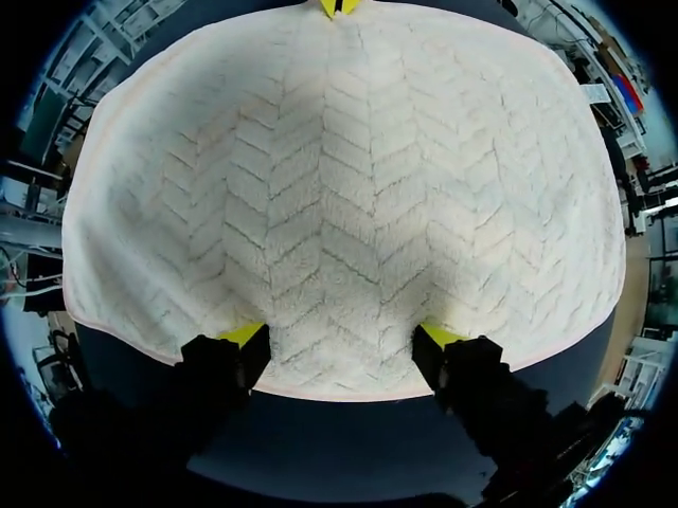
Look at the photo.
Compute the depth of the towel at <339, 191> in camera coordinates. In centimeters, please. about 10.4 cm
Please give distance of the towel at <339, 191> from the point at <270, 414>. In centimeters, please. about 12.9 cm
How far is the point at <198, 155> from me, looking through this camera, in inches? about 4.4 in
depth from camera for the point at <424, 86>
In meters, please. about 0.110 m
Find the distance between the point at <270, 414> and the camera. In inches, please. about 3.9 in
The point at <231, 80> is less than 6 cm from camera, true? no
